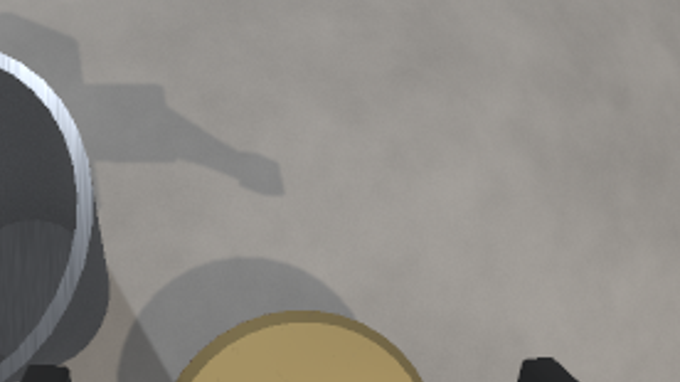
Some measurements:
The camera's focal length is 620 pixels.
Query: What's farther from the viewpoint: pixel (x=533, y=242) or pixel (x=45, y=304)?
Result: pixel (x=533, y=242)
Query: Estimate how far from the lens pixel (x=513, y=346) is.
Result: 22.5 centimeters
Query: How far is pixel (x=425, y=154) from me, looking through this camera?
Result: 24.0 centimeters
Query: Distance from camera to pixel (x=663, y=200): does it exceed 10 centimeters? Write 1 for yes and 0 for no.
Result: 1
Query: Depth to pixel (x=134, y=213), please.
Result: 20.9 centimeters
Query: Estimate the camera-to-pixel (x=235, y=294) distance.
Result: 20.9 centimeters
